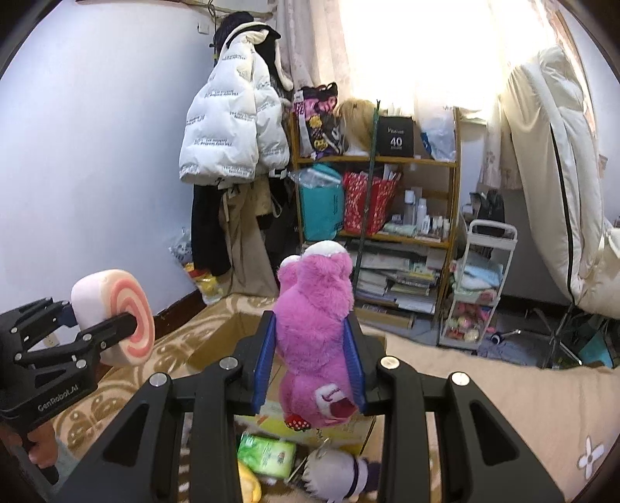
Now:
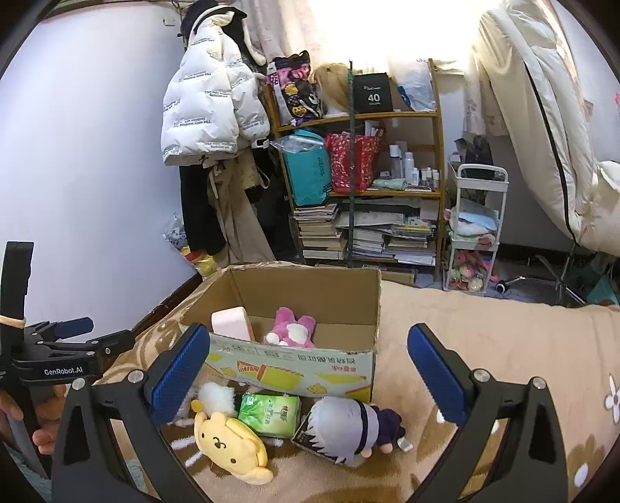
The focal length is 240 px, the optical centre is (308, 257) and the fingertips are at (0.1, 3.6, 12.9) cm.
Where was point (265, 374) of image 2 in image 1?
[266, 421]
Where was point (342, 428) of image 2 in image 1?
[335, 476]
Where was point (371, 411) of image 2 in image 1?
[361, 464]
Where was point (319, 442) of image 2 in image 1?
[312, 486]
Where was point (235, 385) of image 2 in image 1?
[235, 425]
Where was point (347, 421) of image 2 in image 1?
[340, 471]
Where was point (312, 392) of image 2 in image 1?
[308, 441]
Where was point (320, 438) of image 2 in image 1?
[314, 483]
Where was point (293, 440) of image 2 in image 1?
[288, 482]
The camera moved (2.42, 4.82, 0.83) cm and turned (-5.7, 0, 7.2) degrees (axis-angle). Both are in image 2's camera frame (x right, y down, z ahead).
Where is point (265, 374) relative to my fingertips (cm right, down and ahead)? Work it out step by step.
Match in image 1: (266, 421)
Lens distortion: significant, but it mostly cancels in the depth
Without the rotation = (266, 421) rotated by (5.7, 0, -7.2) degrees = (287, 392)
Disparity in x = 287 − 265 = 22 px
Pixels from centre = 287 − 308 = -21 px
Depth = (focal length × move right − pixels from centre × move ahead) / disparity = (240 × 2.42 − (-21) × 0.83) / 22 = (580.8 − (-17.43)) / 22 = 598.23 / 22 = 27.2 cm
Right of the camera ≈ -5.5 cm
Down from the camera ≈ 14.8 cm
From the fingertips = (right, down, depth) − fingertips = (-5.5, 14.8, 27.2) − (0.1, 3.6, 12.9) = (-5.6, 11.2, 14.3) cm
Between the fingers? no
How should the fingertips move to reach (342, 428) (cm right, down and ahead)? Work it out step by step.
Match in image 1: (335, 476)
Lens distortion: too large to triangulate
Depth ≈ 18.3 cm
Right of the camera ≈ 3.2 cm
Down from the camera ≈ 16.3 cm
From the fingertips = (right, down, depth) − fingertips = (3.2, 16.3, 18.3) − (0.1, 3.6, 12.9) = (3.1, 12.7, 5.4) cm
Between the fingers? no
